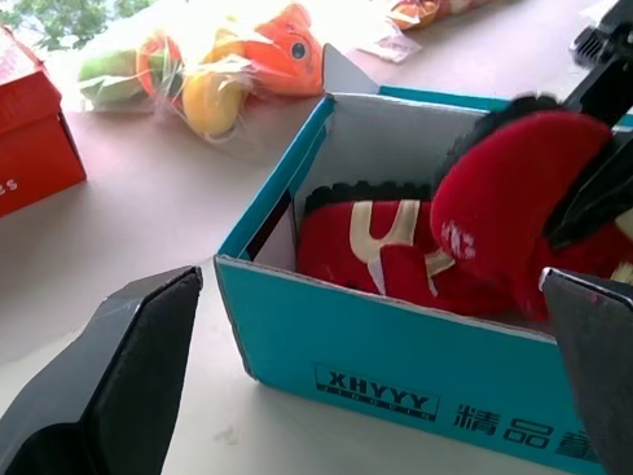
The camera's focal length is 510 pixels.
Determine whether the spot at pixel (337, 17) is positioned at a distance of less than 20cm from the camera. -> No.
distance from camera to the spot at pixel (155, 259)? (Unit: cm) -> 32.0cm from the camera.
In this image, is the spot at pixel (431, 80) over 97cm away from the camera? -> No.
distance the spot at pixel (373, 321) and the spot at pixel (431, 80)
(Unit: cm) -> Just about 32.8cm.
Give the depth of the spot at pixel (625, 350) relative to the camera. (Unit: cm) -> The camera is 7.4cm from the spot at pixel (625, 350).
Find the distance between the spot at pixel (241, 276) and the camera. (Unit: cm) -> Depth: 19.1cm.
